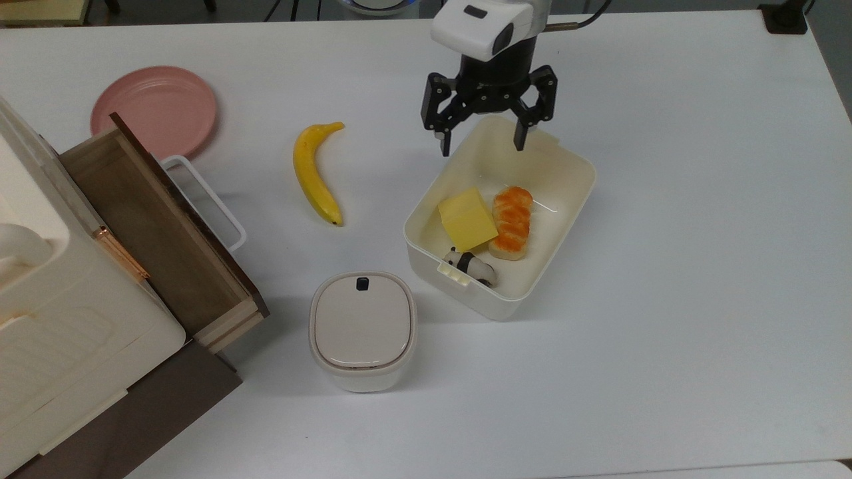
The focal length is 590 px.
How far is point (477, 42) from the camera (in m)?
0.525
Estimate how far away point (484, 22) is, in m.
0.528
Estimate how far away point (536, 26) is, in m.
0.567
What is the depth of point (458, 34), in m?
0.530
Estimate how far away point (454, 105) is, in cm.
66.8
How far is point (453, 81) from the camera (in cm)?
63.8
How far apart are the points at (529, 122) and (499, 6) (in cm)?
17.9
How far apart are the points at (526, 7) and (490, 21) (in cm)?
3.8
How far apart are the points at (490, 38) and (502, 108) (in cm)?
15.3
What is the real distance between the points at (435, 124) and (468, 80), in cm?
6.3
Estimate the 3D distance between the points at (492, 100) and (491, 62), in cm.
6.8
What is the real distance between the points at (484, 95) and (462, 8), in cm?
11.8
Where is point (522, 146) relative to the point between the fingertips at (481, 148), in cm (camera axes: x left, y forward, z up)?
-4.8, -0.6, 0.2
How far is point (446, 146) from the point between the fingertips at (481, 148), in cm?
5.0
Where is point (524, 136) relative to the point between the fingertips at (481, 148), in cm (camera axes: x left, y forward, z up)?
-4.9, -1.6, 1.1
